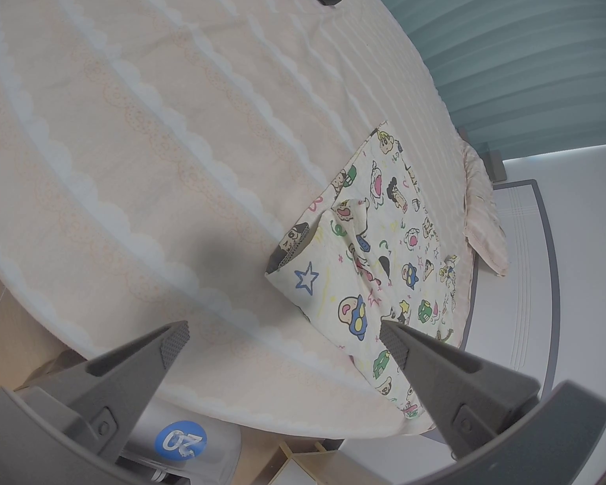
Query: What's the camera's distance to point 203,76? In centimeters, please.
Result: 12.5 cm
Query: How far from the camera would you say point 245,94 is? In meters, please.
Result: 0.151 m
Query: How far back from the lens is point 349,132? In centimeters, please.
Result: 24.0 cm
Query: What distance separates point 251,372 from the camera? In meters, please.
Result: 0.152 m
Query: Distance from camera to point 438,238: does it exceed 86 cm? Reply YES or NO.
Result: NO
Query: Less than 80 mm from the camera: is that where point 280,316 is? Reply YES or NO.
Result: NO
